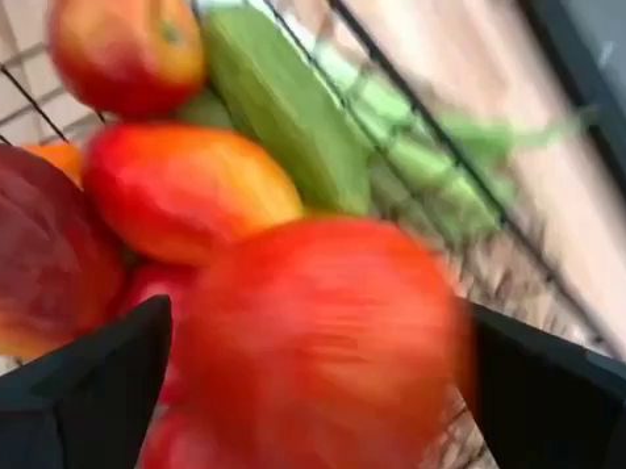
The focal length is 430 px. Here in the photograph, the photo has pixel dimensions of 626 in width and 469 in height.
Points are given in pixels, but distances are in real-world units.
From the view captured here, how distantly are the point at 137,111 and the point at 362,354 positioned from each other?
149 mm

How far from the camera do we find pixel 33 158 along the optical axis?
0.482 ft

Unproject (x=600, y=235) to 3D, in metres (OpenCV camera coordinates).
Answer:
(0.218, 0.001, 0.345)

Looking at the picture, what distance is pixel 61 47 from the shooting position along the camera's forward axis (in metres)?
0.16

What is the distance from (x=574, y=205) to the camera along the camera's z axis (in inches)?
13.62

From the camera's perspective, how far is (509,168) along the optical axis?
340mm

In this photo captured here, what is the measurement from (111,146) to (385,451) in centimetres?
14.8

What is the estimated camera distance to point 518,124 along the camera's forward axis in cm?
35.3

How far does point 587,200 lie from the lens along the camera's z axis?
1.147 feet

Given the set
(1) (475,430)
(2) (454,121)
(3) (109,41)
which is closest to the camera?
(3) (109,41)

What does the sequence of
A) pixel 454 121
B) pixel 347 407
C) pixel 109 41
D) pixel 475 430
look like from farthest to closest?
1. pixel 454 121
2. pixel 475 430
3. pixel 109 41
4. pixel 347 407

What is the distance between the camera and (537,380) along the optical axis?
0.08 meters

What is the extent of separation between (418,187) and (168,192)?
0.17 metres

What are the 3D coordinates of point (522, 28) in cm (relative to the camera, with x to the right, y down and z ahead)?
(17.5, -17.3, 37.5)

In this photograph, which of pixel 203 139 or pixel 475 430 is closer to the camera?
pixel 203 139

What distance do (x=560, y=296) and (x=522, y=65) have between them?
0.19 m

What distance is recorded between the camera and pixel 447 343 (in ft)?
0.28

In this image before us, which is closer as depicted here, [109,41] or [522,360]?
[522,360]

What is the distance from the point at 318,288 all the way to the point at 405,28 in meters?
0.33

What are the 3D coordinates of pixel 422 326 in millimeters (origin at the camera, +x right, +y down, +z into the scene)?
(21, 18, 84)

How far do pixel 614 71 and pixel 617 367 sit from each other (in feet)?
1.31

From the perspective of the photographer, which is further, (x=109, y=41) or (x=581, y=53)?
(x=581, y=53)

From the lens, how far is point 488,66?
36.0 centimetres
